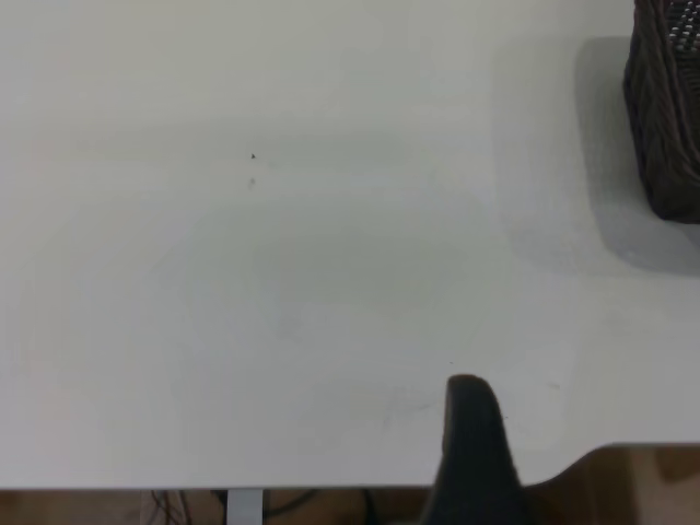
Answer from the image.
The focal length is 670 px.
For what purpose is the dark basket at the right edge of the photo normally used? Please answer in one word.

Storage

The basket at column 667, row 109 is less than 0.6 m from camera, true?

yes

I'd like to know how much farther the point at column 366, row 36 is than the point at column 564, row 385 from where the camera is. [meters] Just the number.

0.103

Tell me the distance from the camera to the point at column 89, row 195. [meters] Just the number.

0.476

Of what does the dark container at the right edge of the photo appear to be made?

It appears to be made of woven wicker or a similar wicker-like material.

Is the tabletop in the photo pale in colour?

Yes, the tabletop is pale.

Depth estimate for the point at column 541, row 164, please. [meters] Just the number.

0.497

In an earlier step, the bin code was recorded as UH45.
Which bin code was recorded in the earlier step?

The code UH45

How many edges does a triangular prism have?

Nine edges

